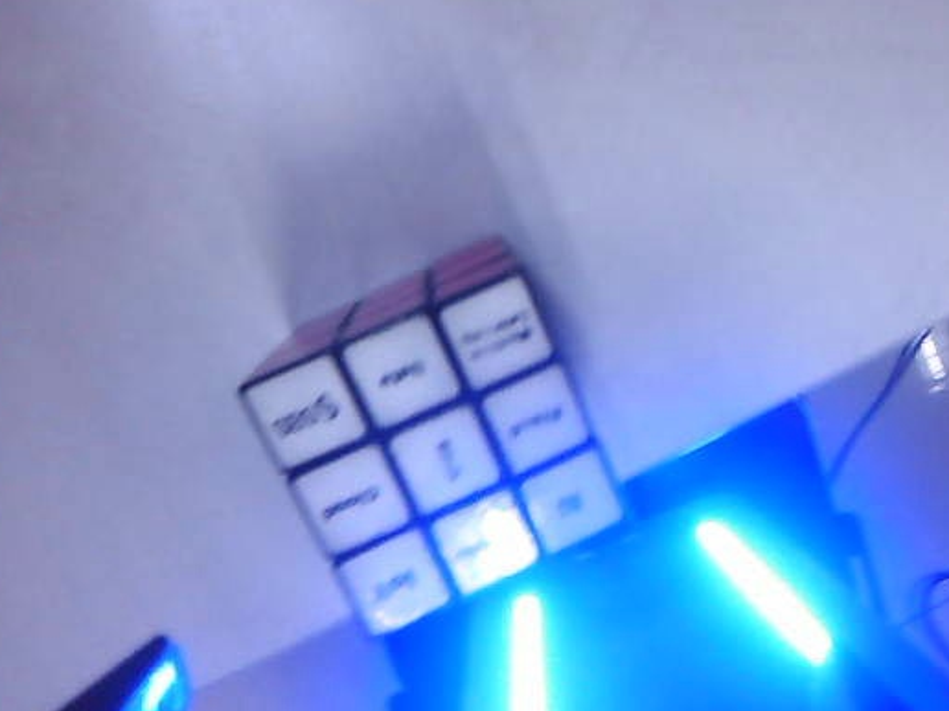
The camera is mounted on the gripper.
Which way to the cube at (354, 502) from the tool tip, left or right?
Should be left.
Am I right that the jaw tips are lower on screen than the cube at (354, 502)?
Yes.
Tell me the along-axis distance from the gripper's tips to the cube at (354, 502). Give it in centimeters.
Roughly 6.0 cm.
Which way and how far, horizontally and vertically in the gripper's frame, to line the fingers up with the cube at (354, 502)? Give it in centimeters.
It's 3.5 cm to the left and 3.1 cm down in the gripper's frame.
